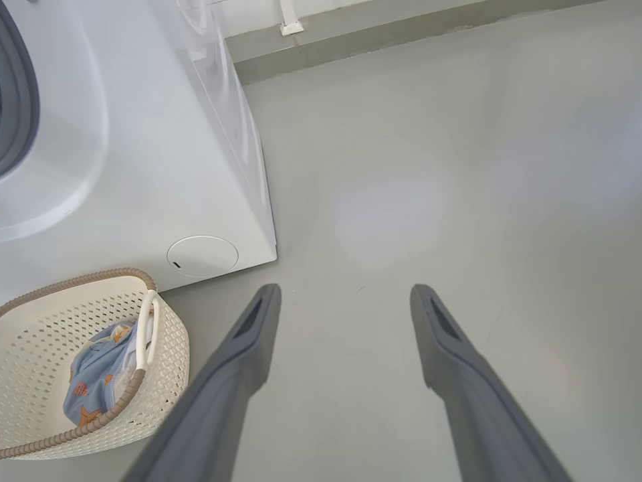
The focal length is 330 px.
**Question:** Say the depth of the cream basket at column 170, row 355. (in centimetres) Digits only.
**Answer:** 43.7

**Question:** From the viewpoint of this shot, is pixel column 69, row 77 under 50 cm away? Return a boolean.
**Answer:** true

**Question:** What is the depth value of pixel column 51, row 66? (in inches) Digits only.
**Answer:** 12.2

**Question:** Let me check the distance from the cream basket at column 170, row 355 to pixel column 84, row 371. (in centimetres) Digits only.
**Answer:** 13.7

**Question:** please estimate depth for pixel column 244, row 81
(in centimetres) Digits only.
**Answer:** 99.3

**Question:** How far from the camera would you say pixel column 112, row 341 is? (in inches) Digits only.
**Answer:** 19.2

